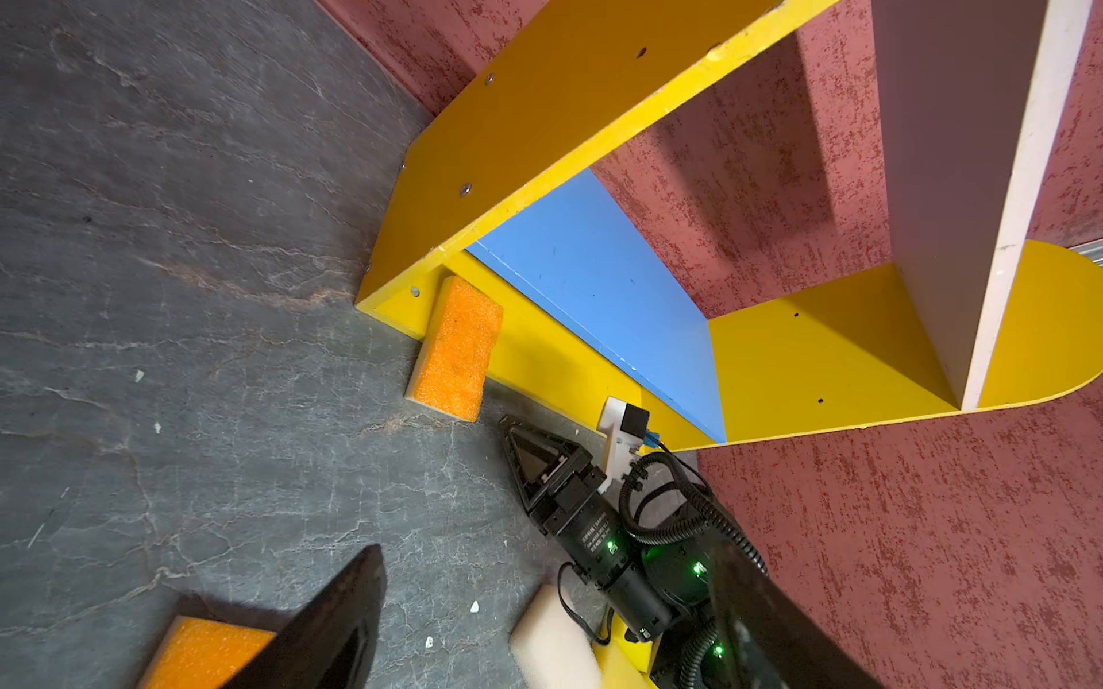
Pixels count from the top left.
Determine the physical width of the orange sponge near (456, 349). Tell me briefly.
Something like 2.7 inches.
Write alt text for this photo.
A black robotic arm with green lights sits on a floor beside a brightly painted shelf unit, seen from above at a tilted angle.
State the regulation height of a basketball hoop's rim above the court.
10 feet (about 3.05 metres)
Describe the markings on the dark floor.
The dark grey floor is covered in thin, pale, branching lines that look like veins or cracks.
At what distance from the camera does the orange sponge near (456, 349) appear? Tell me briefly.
Somewhere near 14.5 inches.
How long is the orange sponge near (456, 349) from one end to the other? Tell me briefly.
Around 4.9 inches, longest side.
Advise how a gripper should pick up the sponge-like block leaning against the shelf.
Close the jaws gently on its narrow sides and lift it away from the shelf, since it looks soft.
